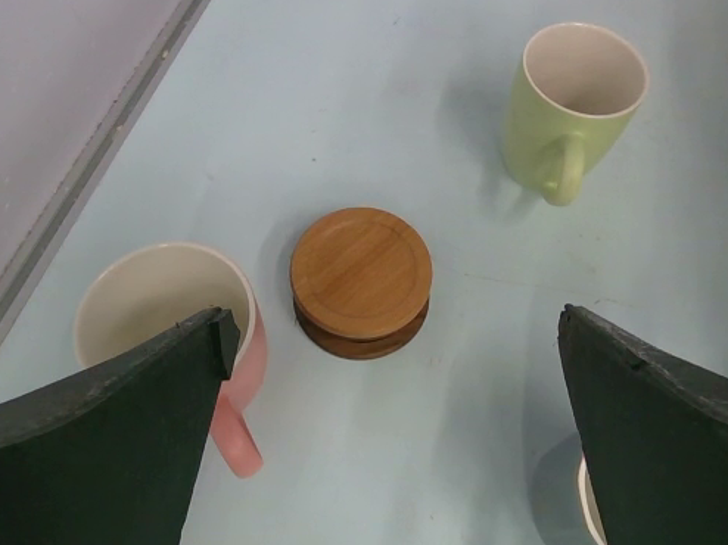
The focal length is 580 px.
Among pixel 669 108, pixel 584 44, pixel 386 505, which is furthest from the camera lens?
pixel 669 108

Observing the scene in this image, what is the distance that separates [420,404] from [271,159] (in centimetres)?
21.4

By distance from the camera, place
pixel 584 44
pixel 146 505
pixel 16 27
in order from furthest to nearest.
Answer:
pixel 16 27 > pixel 584 44 > pixel 146 505

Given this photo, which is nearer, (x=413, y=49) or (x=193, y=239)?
(x=193, y=239)

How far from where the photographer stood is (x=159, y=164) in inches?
17.24

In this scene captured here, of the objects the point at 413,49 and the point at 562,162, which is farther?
the point at 413,49

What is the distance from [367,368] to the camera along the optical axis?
1.213ft

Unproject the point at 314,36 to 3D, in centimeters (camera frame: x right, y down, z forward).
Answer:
(-4.3, -20.6, 49.7)

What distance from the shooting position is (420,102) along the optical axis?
1.526ft

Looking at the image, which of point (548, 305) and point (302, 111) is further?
point (302, 111)

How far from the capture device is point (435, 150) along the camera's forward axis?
444mm

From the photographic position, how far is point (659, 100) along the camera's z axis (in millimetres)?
470

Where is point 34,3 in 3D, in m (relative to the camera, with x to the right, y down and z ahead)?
(-0.229, -0.188, 0.407)

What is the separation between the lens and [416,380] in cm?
36.6

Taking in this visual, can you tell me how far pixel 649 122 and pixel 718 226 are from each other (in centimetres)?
10.4

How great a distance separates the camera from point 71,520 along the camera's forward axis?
3.32 inches

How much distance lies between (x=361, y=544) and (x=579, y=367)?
0.24 meters

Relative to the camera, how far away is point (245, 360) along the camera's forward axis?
0.915 ft

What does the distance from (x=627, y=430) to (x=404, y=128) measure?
1.240ft

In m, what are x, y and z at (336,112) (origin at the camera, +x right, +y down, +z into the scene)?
(-0.021, -0.128, 0.460)

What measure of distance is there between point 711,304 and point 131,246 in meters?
0.41

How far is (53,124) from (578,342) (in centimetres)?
45.7

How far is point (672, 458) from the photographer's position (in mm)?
87
